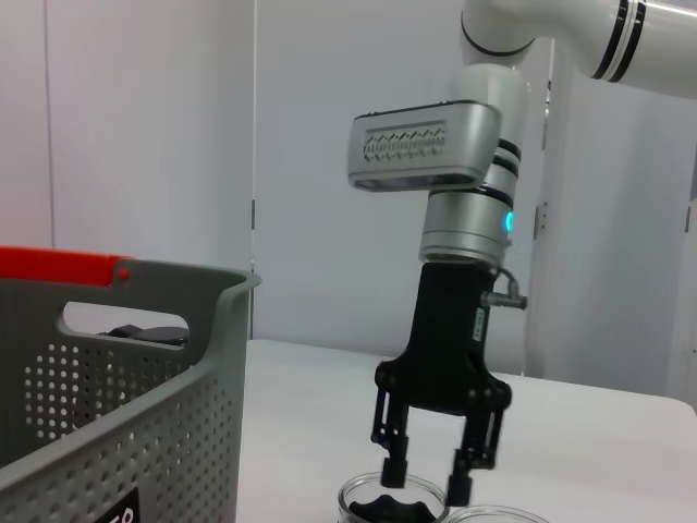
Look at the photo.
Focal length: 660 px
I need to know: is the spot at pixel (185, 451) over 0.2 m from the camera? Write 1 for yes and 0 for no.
1

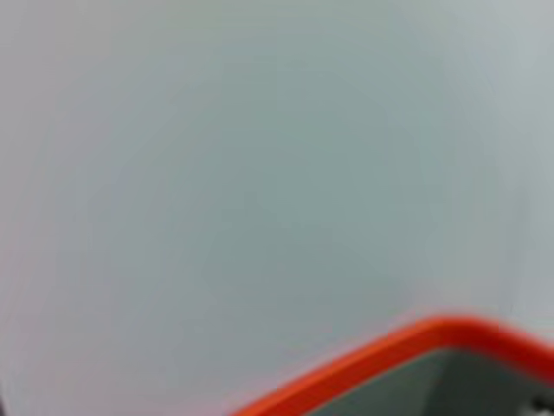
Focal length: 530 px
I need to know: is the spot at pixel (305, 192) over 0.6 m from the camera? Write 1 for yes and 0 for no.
0

